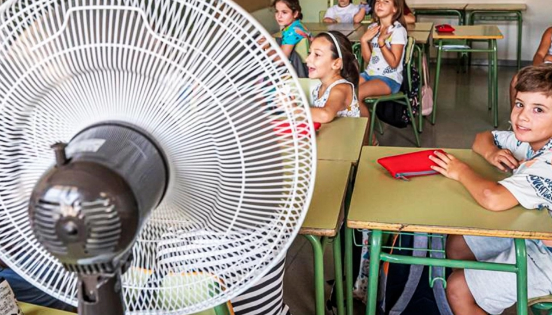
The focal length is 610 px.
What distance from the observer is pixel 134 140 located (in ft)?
1.71

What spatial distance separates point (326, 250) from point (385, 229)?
4.03 feet

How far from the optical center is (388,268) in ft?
6.67

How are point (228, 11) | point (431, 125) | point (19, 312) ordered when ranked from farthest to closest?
point (431, 125) > point (19, 312) > point (228, 11)

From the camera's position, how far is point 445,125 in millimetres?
4432

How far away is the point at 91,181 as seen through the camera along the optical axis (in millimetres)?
445

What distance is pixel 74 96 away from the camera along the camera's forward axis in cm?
58

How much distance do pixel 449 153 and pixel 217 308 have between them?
0.99m

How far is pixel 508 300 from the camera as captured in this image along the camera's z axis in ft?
5.37

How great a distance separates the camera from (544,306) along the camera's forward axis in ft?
5.25

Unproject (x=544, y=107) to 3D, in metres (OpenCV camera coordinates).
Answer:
(0.72, -0.13, 1.62)

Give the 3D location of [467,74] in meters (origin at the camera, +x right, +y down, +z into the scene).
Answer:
(1.95, -0.85, 6.20)

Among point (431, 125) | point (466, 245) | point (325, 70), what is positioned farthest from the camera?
point (431, 125)

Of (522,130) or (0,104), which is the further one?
(522,130)

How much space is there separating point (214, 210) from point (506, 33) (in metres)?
6.62

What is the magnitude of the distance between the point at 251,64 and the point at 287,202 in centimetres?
14

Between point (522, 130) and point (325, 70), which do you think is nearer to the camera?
point (522, 130)

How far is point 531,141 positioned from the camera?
1.67 meters

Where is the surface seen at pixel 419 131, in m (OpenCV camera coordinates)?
(0.99, -0.18, 4.22)

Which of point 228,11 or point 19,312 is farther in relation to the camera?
point 19,312

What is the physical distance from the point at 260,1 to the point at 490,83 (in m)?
2.45

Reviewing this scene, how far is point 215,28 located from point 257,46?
0.04 metres

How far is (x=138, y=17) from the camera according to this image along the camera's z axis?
53cm
